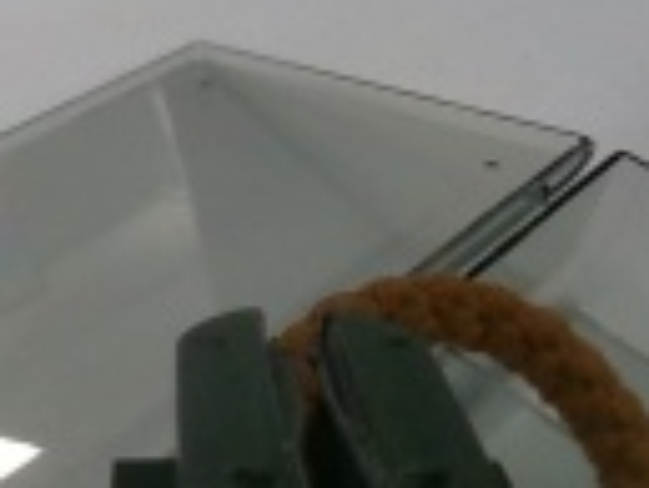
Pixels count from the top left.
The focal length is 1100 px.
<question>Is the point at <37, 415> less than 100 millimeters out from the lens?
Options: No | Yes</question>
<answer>No</answer>
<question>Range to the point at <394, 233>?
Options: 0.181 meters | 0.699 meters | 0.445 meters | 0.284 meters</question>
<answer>0.284 meters</answer>
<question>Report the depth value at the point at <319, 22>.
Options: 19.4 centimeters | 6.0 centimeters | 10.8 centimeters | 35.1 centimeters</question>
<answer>35.1 centimeters</answer>
